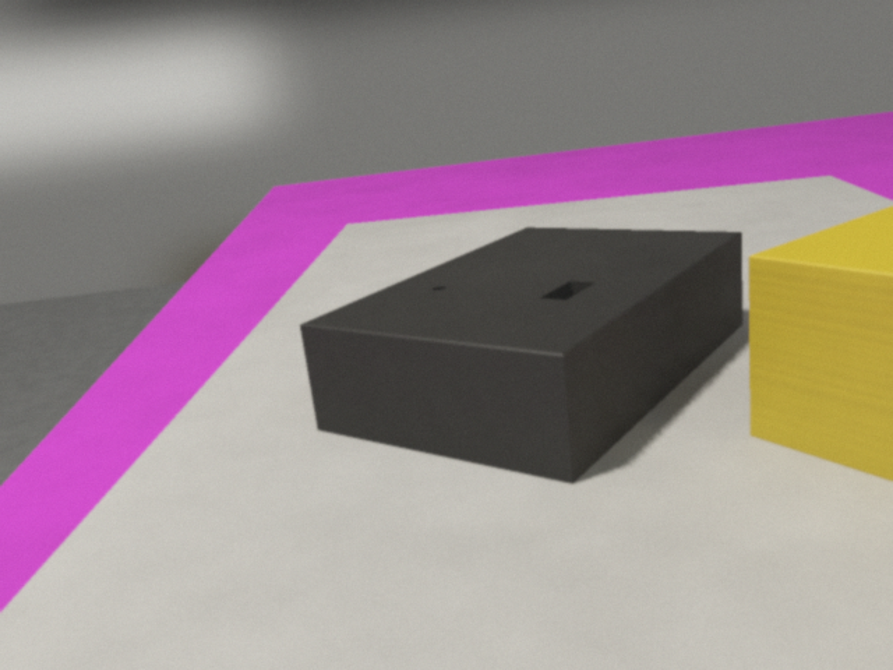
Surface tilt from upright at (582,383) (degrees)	0
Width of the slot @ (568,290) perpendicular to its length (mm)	9
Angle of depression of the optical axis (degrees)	18
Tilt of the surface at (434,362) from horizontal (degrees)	90
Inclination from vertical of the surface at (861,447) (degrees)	0
